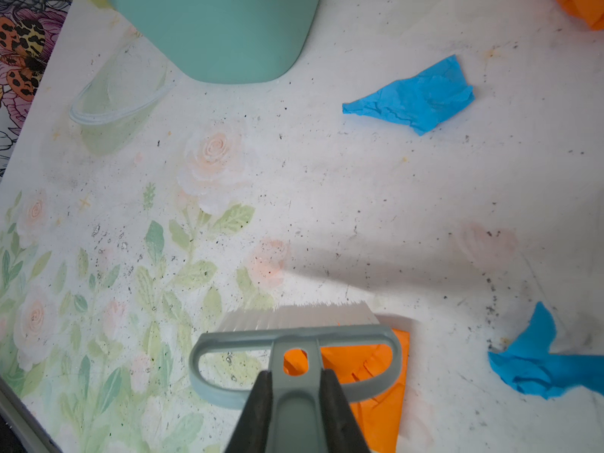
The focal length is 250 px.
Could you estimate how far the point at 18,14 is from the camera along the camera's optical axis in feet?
1.74

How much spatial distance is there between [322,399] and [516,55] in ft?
0.89

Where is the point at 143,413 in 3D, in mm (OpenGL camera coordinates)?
(-169, -187, -257)

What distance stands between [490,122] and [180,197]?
0.31 meters

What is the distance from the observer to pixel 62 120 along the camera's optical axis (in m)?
0.46

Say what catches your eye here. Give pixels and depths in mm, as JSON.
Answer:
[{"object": "grey brush", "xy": [295, 336], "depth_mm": 116}]

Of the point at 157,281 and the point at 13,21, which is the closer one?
the point at 157,281

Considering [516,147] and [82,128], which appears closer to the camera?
[516,147]

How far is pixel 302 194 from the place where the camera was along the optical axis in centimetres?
24.8

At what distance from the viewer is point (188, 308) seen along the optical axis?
0.27 metres

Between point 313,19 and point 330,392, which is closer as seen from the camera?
point 330,392

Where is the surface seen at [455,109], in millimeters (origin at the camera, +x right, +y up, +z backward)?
(120, 85, -206)

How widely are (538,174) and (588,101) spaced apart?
5.6 centimetres

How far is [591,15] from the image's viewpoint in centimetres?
18.1

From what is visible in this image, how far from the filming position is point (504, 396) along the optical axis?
161 millimetres

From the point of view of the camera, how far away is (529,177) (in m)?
0.18

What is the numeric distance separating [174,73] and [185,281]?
0.28m

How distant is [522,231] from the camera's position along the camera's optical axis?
179 mm
